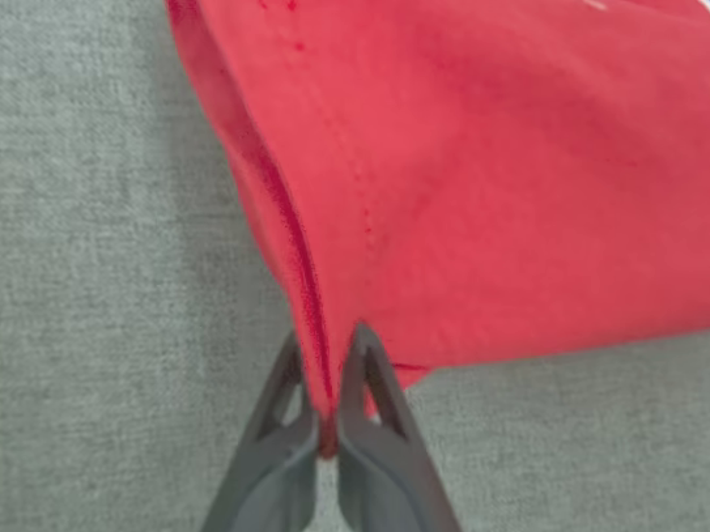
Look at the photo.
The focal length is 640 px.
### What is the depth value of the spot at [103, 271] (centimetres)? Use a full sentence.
The spot at [103, 271] has a depth from the camera of 10.5 cm.

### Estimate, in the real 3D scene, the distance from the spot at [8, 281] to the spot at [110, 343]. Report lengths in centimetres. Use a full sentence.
A string stretched from the spot at [8, 281] to the spot at [110, 343] would measure 1.9 cm.

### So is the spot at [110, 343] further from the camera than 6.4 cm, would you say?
Yes

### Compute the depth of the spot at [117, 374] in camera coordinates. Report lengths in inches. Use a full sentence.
From the viewpoint of this photo, the spot at [117, 374] is 4.1 in away.

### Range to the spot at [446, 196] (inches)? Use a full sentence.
From the lens, the spot at [446, 196] is about 4.8 in away.

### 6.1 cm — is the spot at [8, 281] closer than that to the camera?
No

